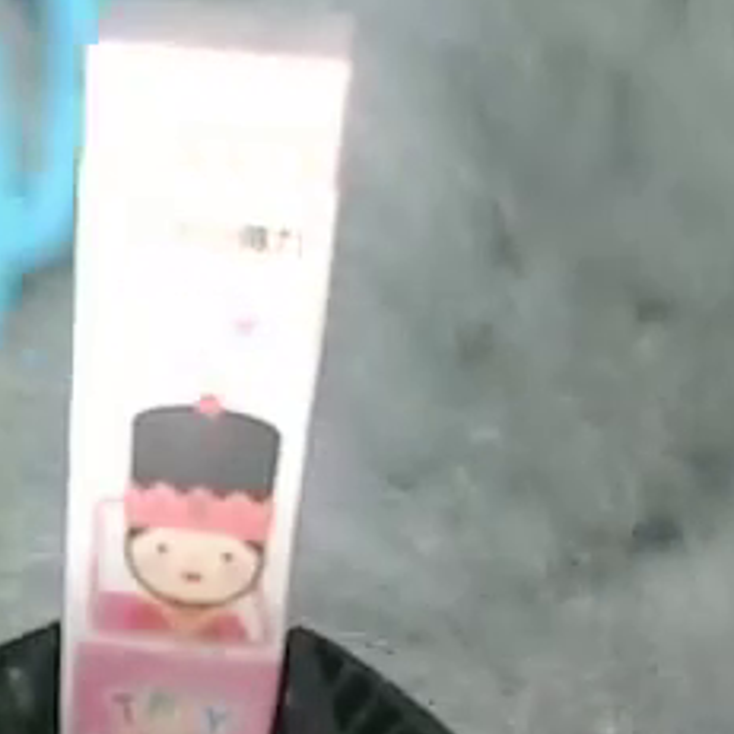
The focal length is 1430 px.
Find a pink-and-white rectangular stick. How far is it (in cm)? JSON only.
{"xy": [201, 322], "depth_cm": 11.0}
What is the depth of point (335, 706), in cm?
12.3
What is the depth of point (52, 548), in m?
0.21
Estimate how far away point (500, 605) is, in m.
0.21
